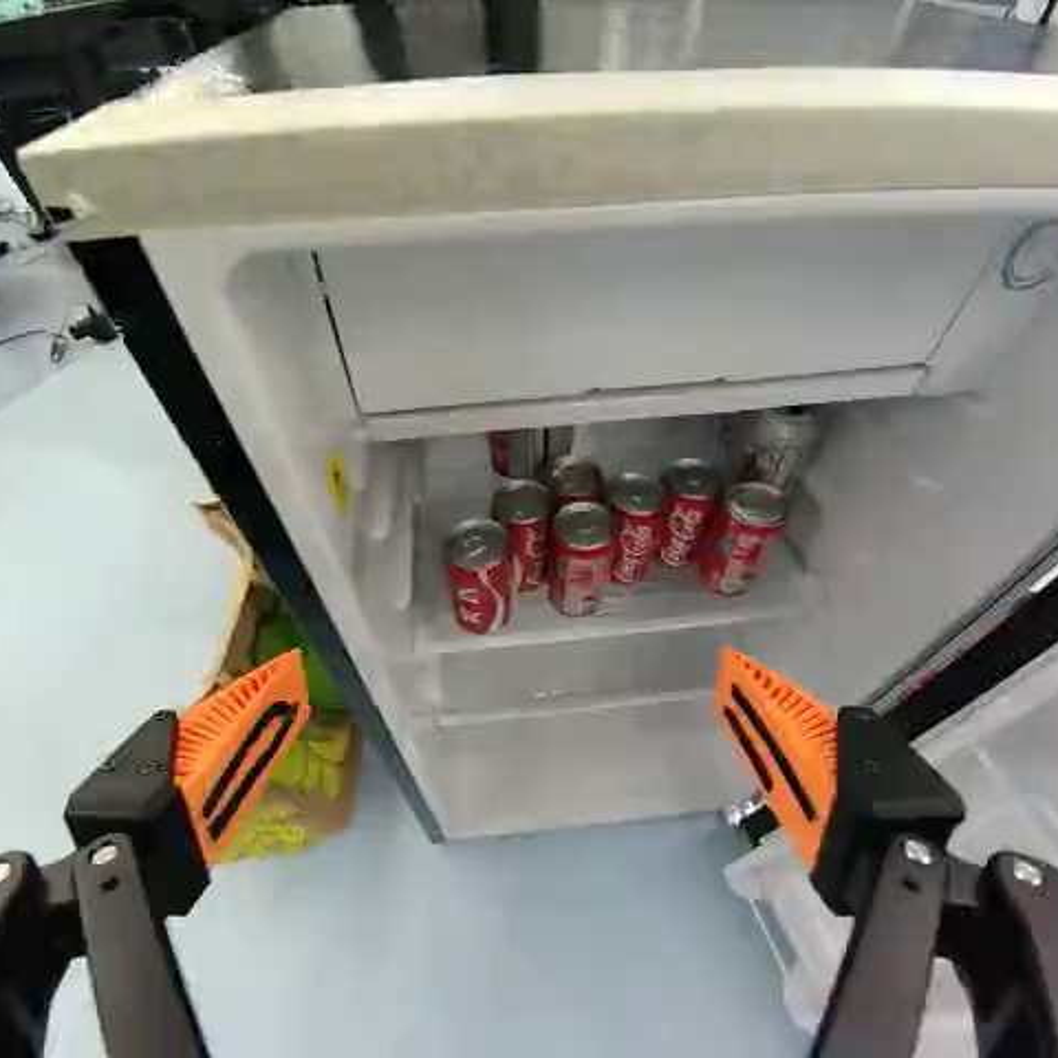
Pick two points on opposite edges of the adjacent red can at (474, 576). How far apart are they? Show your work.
Real span ≈ 5.3 cm
Edge pixels: (446, 576), (510, 576)
Span in the image = 510 - 446 = 64 px
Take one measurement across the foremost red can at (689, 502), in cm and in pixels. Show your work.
Real span ≈ 10.2 cm
Edge pixels: (686, 563), (692, 460)
Span in the image = √((692 - 686)² + (563 - 460)²) = 103 px
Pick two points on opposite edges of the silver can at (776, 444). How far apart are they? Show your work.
Real span ≈ 5.7 cm
Edge pixels: (747, 437), (811, 453)
Span in the image = √((811 - 747)² + (453 - 437)²) = 66 px
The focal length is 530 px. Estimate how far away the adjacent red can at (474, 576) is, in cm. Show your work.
Depth = focal length · real span / span in the image = 530 · 5.3 / 64 = 43.9 cm
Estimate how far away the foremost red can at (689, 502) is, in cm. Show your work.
Depth = focal length · real span / span in the image = 530 · 10.2 / 103 = 52.5 cm
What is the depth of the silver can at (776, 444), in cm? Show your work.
Depth = focal length · real span / span in the image = 530 · 5.7 / 66 = 45.8 cm
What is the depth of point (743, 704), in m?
0.160
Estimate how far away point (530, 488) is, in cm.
47.3
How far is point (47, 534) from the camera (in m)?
1.098
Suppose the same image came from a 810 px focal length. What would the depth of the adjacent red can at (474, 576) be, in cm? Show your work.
Depth = focal length · real span / span in the image = 810 · 5.3 / 64 = 67.1 cm
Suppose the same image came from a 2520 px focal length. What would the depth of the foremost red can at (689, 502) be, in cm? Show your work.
Depth = focal length · real span / span in the image = 2520 · 10.2 / 103 = 249.6 cm
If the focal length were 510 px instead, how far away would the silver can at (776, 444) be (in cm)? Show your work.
Depth = focal length · real span / span in the image = 510 · 5.7 / 66 = 44.0 cm
